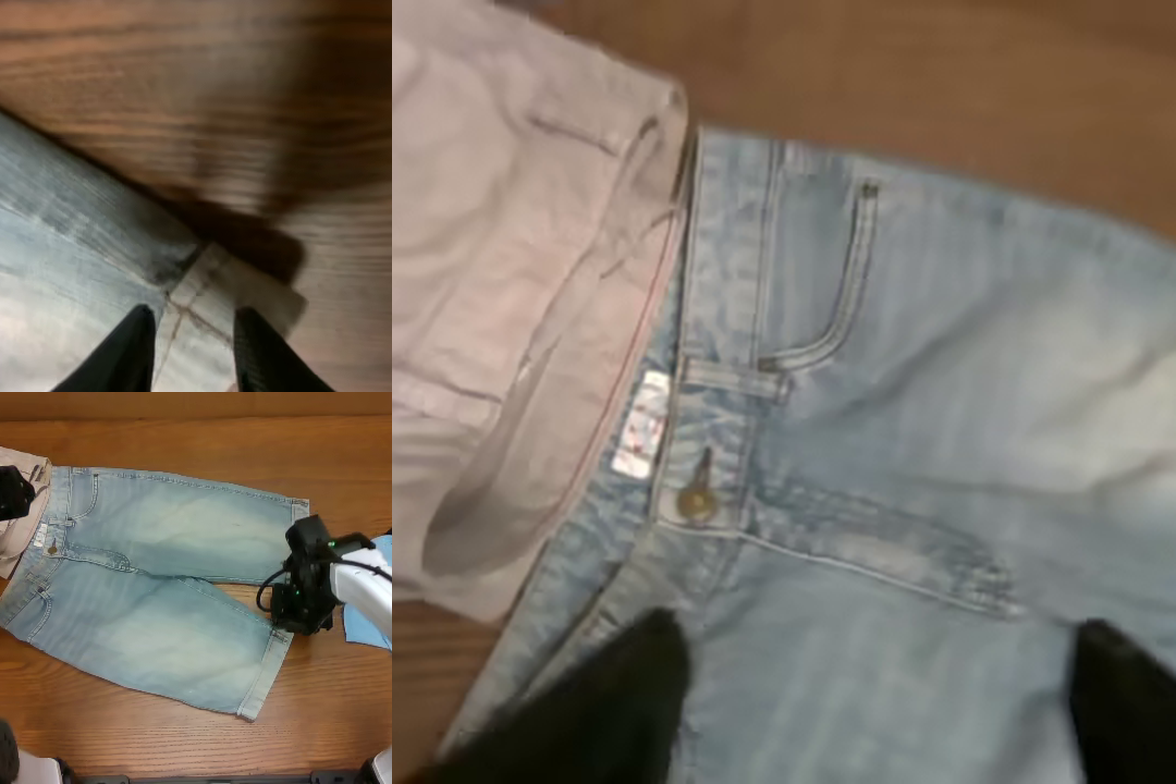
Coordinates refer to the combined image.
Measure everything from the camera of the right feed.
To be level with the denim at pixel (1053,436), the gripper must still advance 283 millimetres.
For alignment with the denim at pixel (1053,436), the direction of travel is right.
